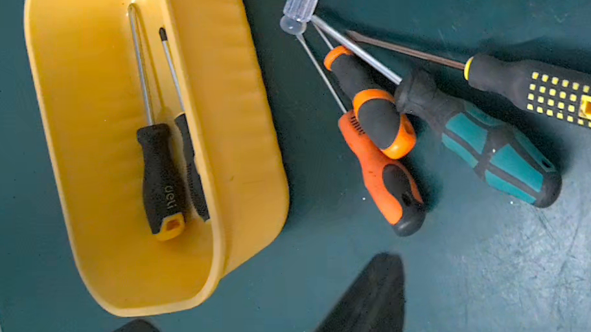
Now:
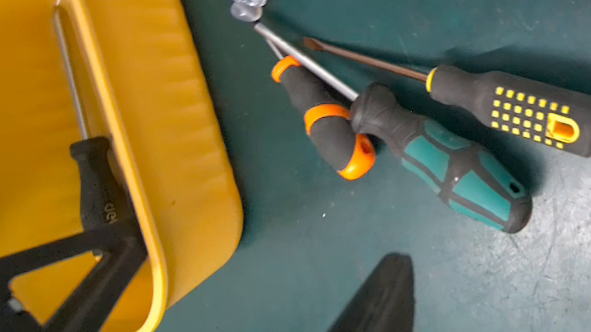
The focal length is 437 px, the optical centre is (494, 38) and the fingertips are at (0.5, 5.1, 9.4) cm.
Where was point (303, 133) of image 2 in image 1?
[351, 116]
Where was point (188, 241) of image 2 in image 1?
[243, 215]
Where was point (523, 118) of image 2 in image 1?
[557, 99]
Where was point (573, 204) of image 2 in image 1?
out of view
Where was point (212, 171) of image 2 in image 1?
[265, 154]
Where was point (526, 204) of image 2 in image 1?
[556, 181]
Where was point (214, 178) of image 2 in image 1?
[266, 160]
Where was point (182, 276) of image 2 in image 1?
[237, 247]
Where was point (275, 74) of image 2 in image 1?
[326, 62]
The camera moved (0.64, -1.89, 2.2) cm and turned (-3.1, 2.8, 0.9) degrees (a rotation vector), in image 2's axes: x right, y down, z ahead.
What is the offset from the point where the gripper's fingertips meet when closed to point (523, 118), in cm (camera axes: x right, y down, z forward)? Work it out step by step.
Match in image 1: (557, 99)
Lens distortion: small
Corrected for the turn = (557, 99) rotated by (3.1, -2.8, -0.9) degrees = (536, 74)
Disparity in y = 74 - 118 = -44 px
Pixels from centre = 74 - 38 = 36 px
Depth = (focal length × move down - pixels from centre × move ahead) / disparity = (437 × (-1.89) - 36 × 2.2) / (-44) = (-825.93 - 79.2) / (-44) = -905.13 / (-44) = 20.6 cm
Right of the camera ≈ 1.4 cm
Down from the camera ≈ 3.5 cm
Offset = (right, down, depth) - fingertips = (1.4, 3.5, 20.6) - (0.5, 5.1, 9.4) = (0.9, -1.6, 11.2) cm
Between the fingers? no
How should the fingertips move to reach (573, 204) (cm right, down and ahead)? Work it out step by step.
Match in image 1: out of view, so can't triangulate
Depth by eye ≈ 23.2 cm
Right of the camera ≈ 4.2 cm
Down from the camera ≈ 8.3 cm
Offset = (right, down, depth) - fingertips = (4.2, 8.3, 23.2) - (0.5, 5.1, 9.4) = (3.7, 3.2, 13.8) cm
Between the fingers? no
